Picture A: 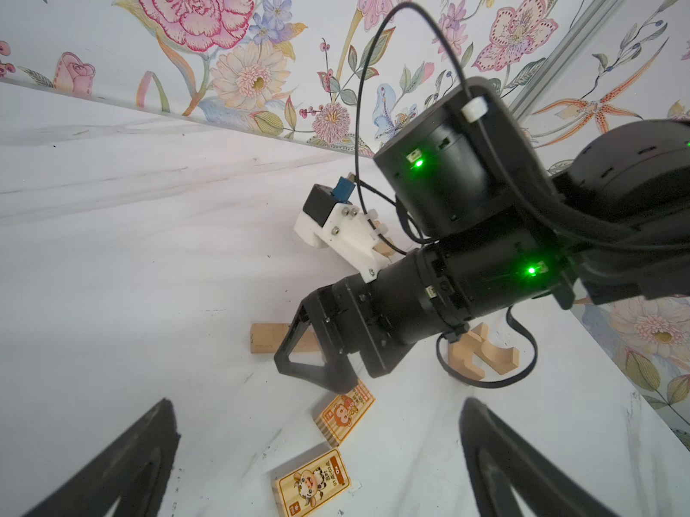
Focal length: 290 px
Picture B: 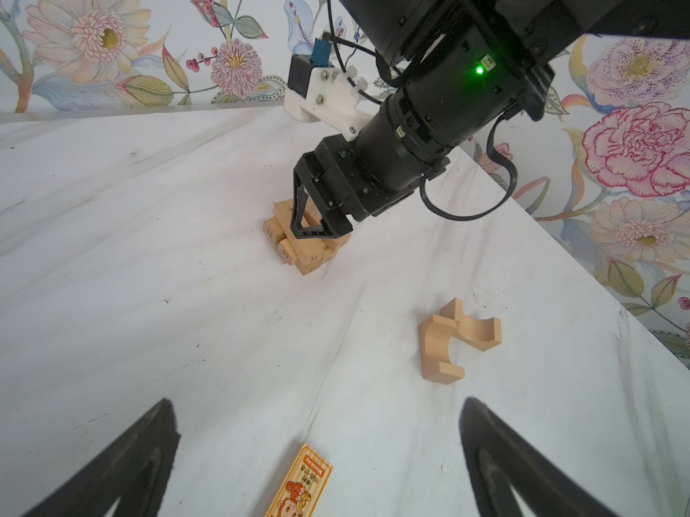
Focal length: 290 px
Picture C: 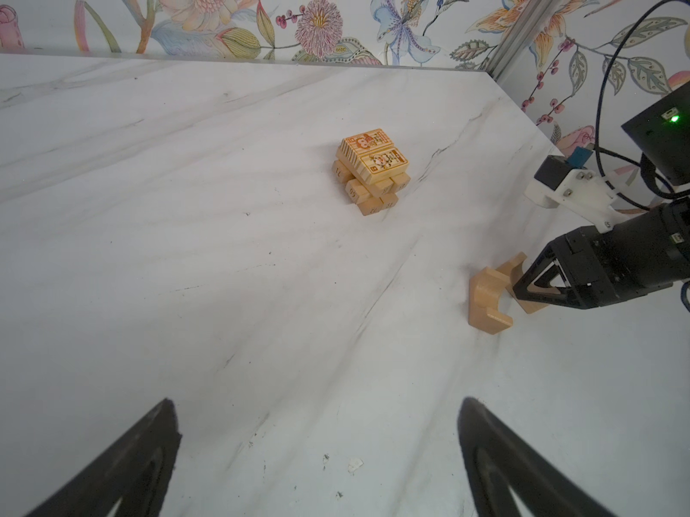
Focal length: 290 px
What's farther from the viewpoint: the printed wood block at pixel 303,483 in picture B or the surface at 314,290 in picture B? The surface at 314,290 in picture B
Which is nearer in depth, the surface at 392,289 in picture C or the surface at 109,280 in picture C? The surface at 109,280 in picture C
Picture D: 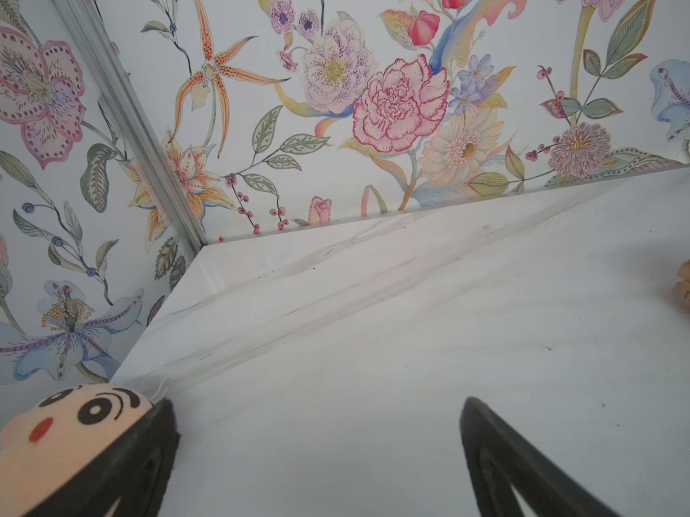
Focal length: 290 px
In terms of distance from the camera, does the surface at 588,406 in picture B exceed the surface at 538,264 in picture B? No
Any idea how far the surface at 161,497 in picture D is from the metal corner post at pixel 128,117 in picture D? ~561 millimeters
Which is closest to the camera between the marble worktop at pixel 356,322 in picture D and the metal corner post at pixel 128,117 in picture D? The marble worktop
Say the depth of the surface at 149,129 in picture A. ~417 millimeters
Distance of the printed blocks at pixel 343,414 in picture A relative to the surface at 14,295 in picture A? ~302 millimeters
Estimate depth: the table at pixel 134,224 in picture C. ~270 millimeters
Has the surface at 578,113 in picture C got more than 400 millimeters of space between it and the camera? Yes
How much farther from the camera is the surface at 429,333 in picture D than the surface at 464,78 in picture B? 155 millimeters
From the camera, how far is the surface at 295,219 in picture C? ~332 millimeters
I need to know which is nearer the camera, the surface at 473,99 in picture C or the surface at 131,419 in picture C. The surface at 131,419 in picture C
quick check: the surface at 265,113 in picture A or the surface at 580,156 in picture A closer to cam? The surface at 580,156 in picture A
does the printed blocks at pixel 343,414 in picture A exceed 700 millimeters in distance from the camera No
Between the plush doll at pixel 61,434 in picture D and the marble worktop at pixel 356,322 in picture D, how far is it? ~274 millimeters
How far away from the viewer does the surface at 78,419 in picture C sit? ~193 millimeters
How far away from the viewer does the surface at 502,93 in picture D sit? ~479 millimeters
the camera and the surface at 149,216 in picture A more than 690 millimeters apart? No
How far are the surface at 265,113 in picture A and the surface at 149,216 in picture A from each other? ~340 millimeters
